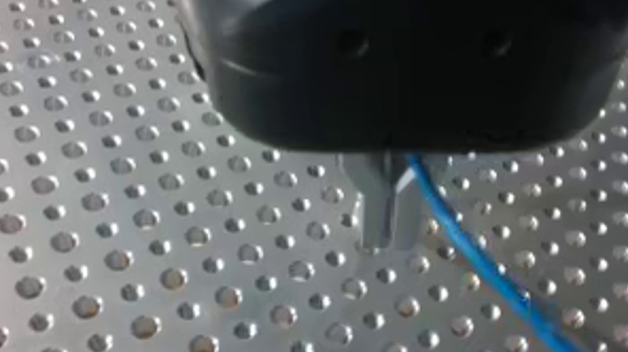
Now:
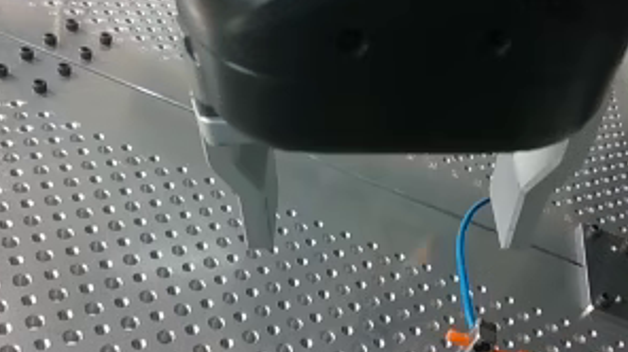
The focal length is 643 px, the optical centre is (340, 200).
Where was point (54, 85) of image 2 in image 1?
out of view
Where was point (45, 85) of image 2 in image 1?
out of view
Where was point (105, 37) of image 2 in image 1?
out of view
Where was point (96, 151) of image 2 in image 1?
out of view
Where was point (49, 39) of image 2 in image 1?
out of view
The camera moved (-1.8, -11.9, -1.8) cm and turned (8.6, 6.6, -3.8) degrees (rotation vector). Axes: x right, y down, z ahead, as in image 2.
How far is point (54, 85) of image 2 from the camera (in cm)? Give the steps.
Match in image 1: out of view, so can't triangulate
Depth ≈ 46.5 cm
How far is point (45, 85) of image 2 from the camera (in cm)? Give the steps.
Match in image 1: out of view, so can't triangulate
Depth ≈ 45.6 cm
